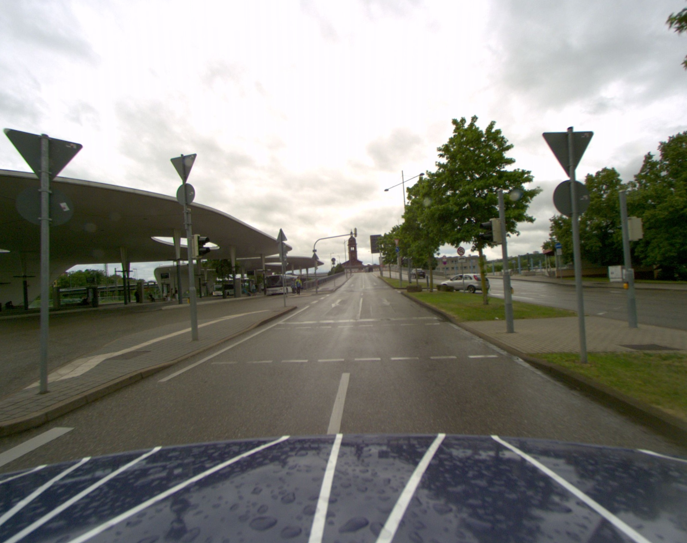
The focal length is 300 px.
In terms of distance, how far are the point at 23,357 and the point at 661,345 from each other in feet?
49.5

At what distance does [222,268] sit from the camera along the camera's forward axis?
57.3m

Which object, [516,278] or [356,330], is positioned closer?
[356,330]

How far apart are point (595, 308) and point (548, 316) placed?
13.4ft

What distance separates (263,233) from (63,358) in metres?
28.6

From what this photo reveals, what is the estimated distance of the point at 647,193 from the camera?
74.7 feet

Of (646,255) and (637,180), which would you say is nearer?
(637,180)

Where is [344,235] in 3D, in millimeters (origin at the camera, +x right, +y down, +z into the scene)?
(123, -3417, 29006)

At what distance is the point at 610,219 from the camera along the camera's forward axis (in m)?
31.5

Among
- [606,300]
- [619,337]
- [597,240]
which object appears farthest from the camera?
[597,240]

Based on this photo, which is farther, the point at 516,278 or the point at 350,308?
the point at 516,278

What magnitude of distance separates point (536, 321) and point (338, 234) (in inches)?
789

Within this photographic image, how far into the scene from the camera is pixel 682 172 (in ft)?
75.6

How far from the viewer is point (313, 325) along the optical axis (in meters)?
11.1

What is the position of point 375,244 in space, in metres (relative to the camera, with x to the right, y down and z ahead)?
(6.39, -5.47, 61.88)

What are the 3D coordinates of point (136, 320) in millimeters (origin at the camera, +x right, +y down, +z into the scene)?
(-10781, 2535, 15517)

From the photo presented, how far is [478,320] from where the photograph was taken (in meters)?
10.1

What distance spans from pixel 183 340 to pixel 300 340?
3459mm

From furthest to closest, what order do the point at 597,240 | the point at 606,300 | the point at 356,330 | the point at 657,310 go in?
the point at 597,240, the point at 606,300, the point at 657,310, the point at 356,330

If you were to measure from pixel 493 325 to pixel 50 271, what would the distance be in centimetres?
6088

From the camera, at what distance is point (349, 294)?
25868mm

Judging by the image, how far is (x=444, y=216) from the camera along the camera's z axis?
13.2 metres

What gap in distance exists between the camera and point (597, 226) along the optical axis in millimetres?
28392
